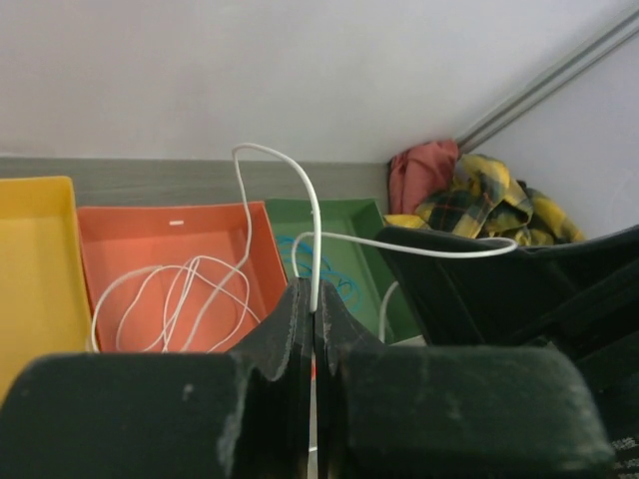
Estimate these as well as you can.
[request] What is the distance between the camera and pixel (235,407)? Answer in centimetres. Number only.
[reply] 3.2
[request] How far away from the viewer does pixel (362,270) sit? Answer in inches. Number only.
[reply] 22.3
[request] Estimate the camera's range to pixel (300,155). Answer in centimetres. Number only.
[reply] 57.9
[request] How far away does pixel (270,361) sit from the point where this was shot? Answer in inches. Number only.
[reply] 2.8
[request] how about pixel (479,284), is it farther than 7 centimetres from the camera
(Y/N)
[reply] Y
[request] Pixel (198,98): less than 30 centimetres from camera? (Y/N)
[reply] N
